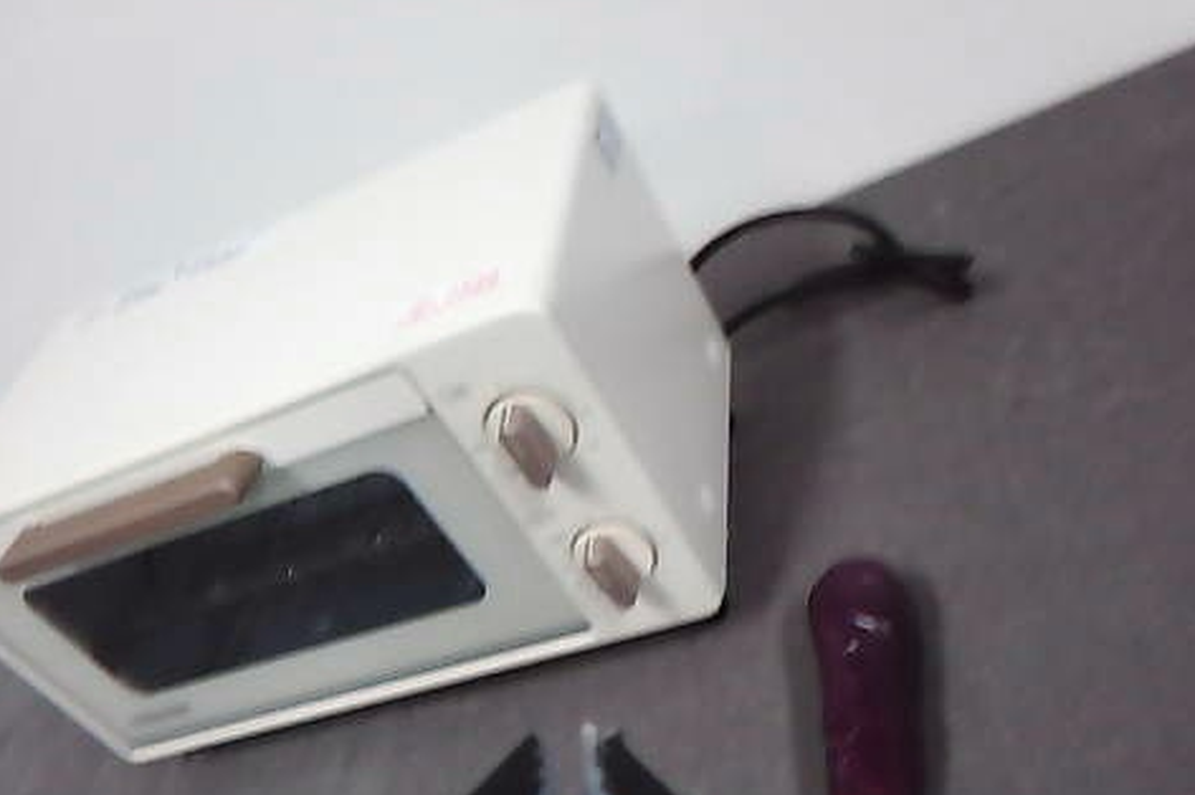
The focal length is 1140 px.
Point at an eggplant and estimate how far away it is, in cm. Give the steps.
Location: (859, 608)
Edge pixels: (828, 759), (919, 751)
Span in pixels = √((919 − 828)² + (759 − 751)²) = 91 px
True span ≈ 3.4 cm
Depth = focal length × true span / span in pixels = 1140 × 3.4 / 91 = 42.6 cm
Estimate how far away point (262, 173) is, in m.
0.788
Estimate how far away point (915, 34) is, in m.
0.725
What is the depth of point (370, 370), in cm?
43.0
